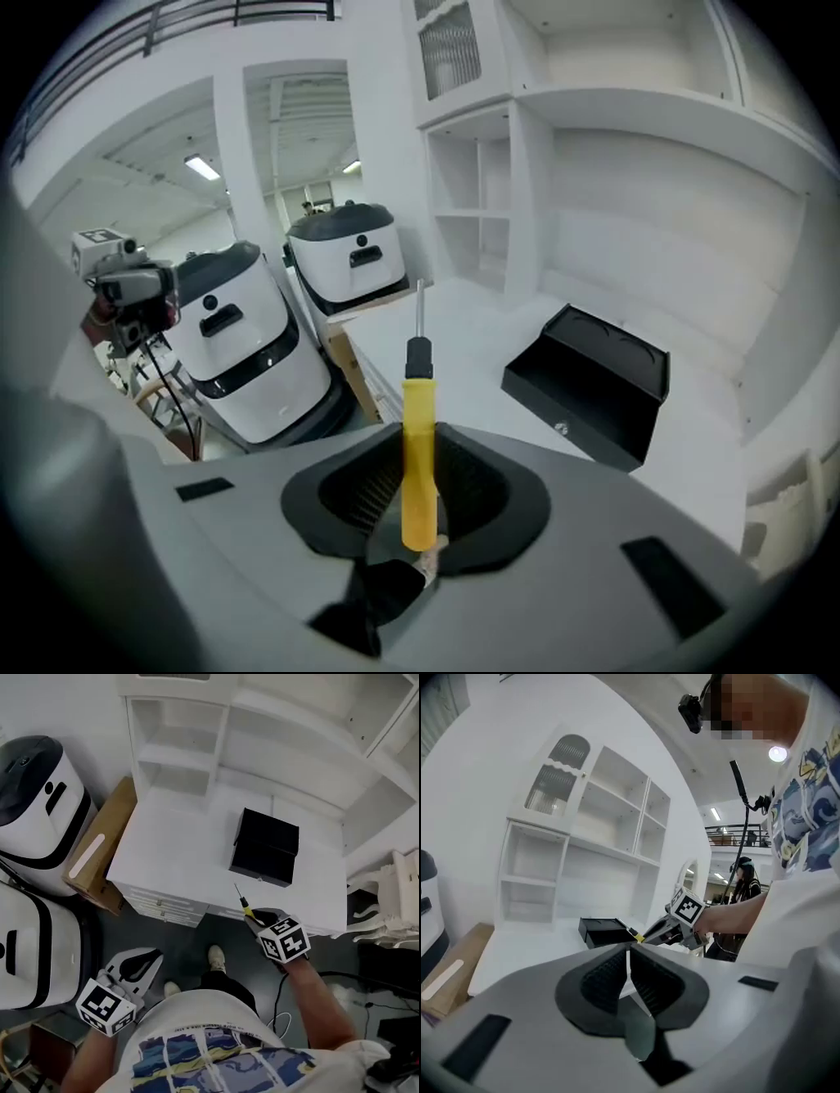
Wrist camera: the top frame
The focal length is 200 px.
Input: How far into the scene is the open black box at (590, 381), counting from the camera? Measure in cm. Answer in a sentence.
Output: It's 27.9 centimeters away.
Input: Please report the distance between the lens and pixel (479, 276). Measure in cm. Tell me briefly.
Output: 73.0 centimeters.
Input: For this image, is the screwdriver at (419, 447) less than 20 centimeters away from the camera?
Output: yep
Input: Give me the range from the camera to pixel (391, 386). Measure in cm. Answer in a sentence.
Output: It's 36.6 centimeters away.
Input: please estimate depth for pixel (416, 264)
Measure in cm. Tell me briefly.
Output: 119.7 centimeters.
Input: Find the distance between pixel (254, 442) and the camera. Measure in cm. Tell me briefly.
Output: 73.4 centimeters from the camera.
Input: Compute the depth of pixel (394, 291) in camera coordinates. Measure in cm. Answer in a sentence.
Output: That's 106.6 centimeters.
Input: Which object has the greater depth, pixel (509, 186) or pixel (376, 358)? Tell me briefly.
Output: Probably pixel (509, 186).
